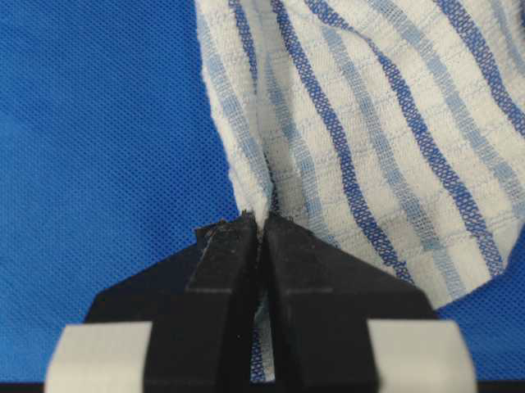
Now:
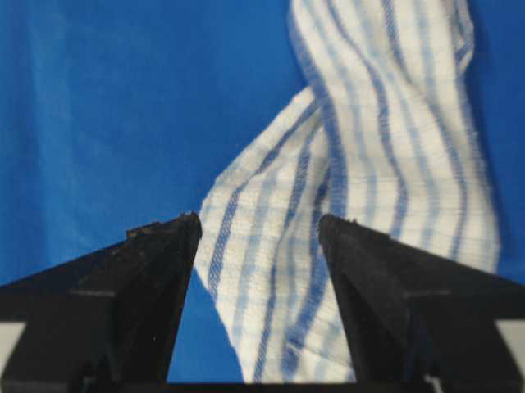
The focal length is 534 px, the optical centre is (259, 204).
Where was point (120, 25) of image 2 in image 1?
out of view
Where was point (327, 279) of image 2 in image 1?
hidden
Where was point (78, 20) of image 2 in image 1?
out of view
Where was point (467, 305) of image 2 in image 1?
on the gripper
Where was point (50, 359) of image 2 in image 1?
on the gripper
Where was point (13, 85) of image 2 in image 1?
out of view
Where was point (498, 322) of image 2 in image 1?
on the gripper
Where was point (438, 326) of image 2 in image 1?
on the gripper
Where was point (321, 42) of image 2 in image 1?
out of view
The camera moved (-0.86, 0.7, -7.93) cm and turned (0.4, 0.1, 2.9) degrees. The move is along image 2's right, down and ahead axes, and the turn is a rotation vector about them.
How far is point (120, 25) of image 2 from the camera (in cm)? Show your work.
In image 1: out of view, so can't triangulate
Estimated depth ~ 25.8 cm
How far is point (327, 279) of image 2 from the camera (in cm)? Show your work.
In image 1: hidden, so can't triangulate
Estimated depth ~ 23.2 cm
